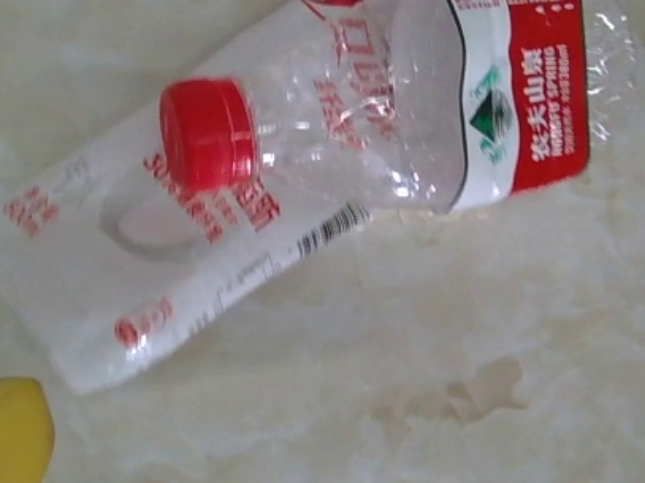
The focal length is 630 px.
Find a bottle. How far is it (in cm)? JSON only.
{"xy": [441, 98], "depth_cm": 19.9}
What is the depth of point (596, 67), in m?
0.233
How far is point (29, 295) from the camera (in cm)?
16.3
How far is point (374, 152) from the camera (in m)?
0.214
